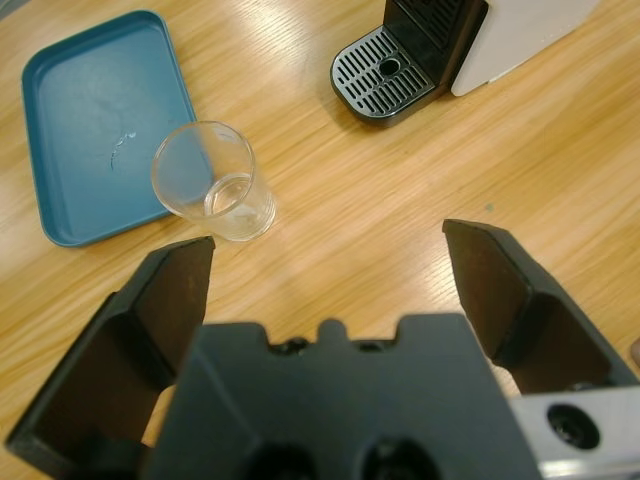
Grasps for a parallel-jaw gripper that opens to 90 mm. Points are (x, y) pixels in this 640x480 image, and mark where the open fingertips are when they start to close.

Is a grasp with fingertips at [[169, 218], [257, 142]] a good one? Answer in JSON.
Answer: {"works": true}

